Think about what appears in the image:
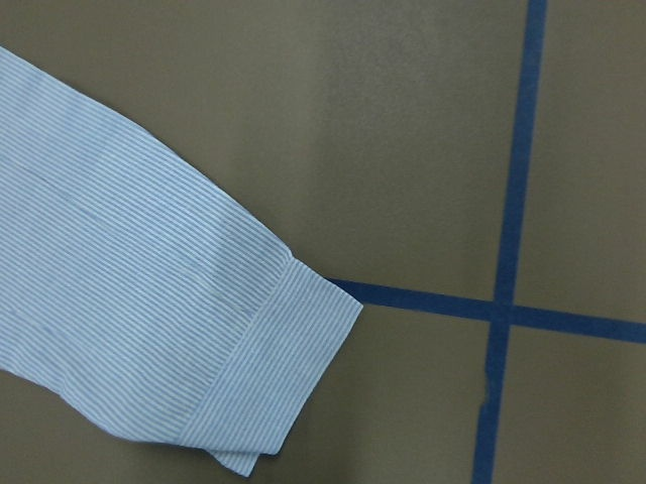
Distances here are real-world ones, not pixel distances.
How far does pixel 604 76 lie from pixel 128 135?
249mm

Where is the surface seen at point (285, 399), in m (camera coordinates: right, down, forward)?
(-0.019, 0.079, 0.232)

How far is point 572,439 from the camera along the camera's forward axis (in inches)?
8.96

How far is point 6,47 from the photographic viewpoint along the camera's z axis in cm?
25.7

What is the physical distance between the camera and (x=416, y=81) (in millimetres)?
243

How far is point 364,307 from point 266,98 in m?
0.121

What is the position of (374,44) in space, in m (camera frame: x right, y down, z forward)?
(0.027, -0.103, 0.245)

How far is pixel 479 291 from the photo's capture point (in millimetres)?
234

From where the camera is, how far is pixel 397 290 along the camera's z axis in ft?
0.776

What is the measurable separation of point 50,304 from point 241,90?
152mm

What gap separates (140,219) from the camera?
9.62 inches

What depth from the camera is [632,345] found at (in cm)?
22.9

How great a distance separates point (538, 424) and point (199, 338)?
0.569 feet

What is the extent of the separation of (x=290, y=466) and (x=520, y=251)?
158mm

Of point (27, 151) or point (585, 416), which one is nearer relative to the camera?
point (585, 416)

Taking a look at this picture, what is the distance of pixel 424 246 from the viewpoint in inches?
9.34

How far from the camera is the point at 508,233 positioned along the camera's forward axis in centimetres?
23.5

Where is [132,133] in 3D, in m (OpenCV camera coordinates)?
(-0.103, -0.057, 0.250)

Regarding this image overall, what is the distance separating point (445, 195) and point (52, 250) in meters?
0.208
